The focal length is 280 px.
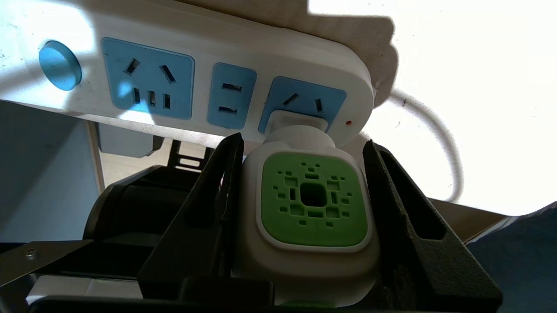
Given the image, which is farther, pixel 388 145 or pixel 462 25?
pixel 388 145

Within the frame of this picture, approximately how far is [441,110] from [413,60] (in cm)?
4.5

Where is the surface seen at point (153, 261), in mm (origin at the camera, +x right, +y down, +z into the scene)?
(-28, 23, 62)

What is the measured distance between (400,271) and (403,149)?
147 mm

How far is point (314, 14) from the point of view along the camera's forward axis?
13.4cm

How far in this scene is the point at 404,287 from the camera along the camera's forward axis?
0.231 feet

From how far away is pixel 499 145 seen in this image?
0.660 ft

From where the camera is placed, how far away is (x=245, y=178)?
0.09 m

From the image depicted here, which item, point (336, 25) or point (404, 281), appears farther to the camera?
point (336, 25)

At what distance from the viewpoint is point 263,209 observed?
81 mm

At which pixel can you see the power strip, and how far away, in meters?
(204, 82), 0.130 meters

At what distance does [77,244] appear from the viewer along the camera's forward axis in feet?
0.99

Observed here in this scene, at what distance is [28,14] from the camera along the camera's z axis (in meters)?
0.11

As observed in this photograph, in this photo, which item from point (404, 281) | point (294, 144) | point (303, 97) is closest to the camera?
point (404, 281)

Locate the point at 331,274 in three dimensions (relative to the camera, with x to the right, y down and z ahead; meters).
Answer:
(0.014, 0.031, 0.075)

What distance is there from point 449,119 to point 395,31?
0.256 ft

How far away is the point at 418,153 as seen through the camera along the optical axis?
8.11 inches

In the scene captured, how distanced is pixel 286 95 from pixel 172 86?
0.05 meters
